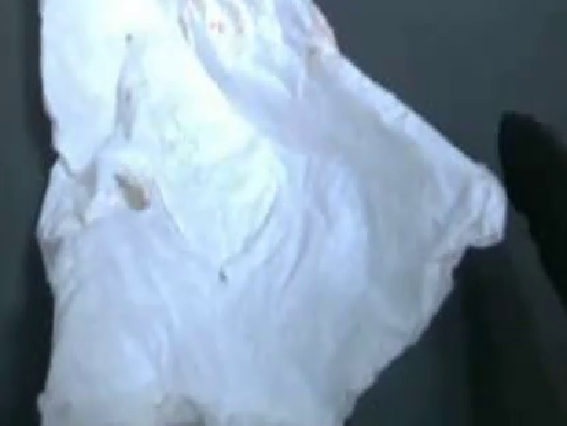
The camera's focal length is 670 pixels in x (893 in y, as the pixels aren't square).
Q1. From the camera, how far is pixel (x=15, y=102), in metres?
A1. 0.122

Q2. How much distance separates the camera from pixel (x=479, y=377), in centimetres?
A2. 12.1

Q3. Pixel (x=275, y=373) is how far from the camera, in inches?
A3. 3.7

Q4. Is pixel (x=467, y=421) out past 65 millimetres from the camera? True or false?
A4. true

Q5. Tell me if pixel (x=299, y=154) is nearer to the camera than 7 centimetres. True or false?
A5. false

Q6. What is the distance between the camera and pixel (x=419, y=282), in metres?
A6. 0.098

